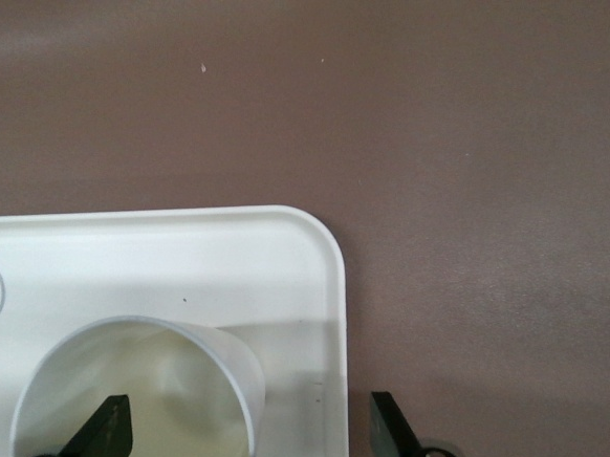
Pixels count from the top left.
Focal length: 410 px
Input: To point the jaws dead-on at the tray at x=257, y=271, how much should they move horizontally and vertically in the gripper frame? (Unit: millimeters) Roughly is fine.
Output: Right by 1 mm; up by 46 mm
